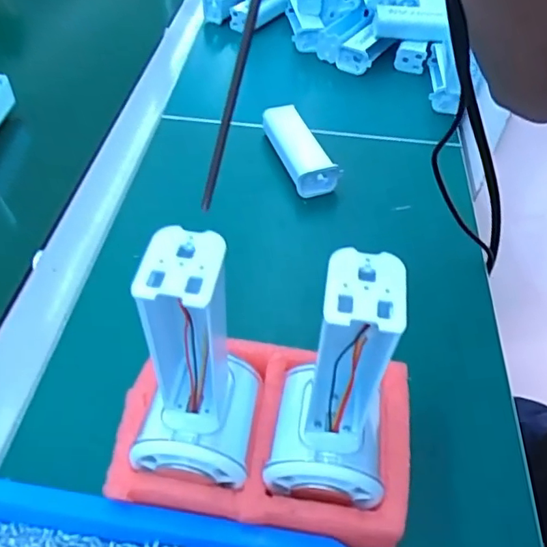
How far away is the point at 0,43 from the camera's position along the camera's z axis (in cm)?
162.8

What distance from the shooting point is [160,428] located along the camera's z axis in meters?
0.236

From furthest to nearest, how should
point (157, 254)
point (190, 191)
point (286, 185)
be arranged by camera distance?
point (190, 191), point (286, 185), point (157, 254)

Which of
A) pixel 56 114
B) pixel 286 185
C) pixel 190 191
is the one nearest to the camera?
pixel 286 185

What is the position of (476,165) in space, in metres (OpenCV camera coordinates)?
(0.181, -0.096, 0.464)

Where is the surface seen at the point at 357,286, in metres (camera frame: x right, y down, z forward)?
(0.028, 0.004, 0.171)

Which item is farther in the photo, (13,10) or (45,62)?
(45,62)

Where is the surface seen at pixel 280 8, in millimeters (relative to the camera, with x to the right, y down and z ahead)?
(9, -347, 682)

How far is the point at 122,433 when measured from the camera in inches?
10.31

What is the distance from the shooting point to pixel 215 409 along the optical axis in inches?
9.55

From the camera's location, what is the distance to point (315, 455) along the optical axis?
0.759 ft

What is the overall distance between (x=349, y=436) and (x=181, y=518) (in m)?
0.092

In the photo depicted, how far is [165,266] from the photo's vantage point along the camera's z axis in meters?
0.173

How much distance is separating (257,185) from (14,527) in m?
0.309

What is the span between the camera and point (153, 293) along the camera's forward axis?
166 millimetres

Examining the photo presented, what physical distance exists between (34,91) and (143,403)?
75.93 inches

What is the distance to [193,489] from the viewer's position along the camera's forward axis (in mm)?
246

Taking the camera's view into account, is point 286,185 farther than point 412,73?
No

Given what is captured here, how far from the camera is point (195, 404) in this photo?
0.242 metres

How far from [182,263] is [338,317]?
0.055 m

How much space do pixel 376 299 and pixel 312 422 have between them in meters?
0.094

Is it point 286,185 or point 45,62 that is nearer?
point 286,185

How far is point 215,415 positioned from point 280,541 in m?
0.069
